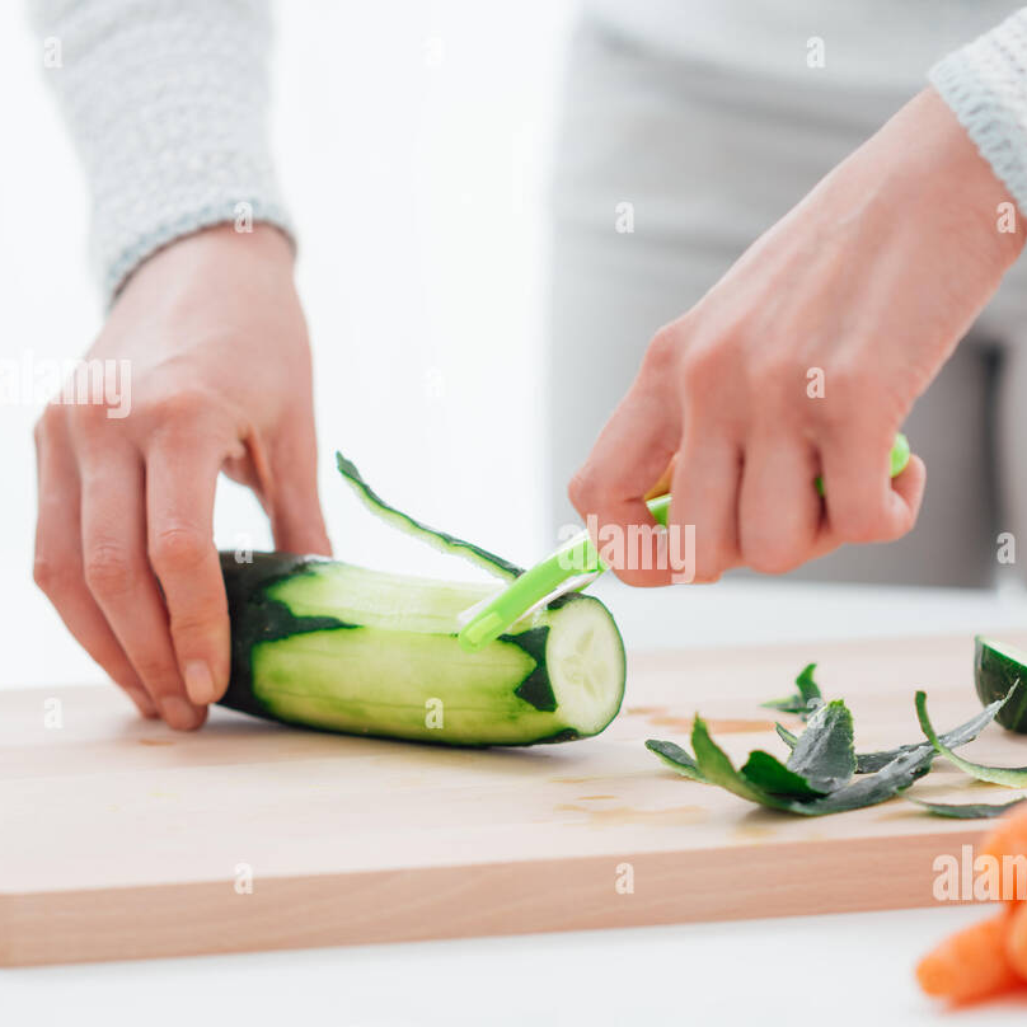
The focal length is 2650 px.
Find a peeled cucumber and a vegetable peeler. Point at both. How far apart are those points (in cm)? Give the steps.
Peeled cucumber: at (412, 659), depth ≈ 87.3 cm
Vegetable peeler: at (570, 573), depth ≈ 84.5 cm
Offset in the image plane ≈ 5.9 cm
Depth offset = 87.3 - 84.5 = 2.8 cm
Distance = sqrt(offset in the image plane^2 + depth offset^2) = sqrt(5.9^2 + 2.8^2) = 6.5 cm
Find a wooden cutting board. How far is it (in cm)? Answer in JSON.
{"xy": [465, 819], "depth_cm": 78.0}
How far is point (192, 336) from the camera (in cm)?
90.6
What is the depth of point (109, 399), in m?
0.883
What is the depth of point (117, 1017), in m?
0.683
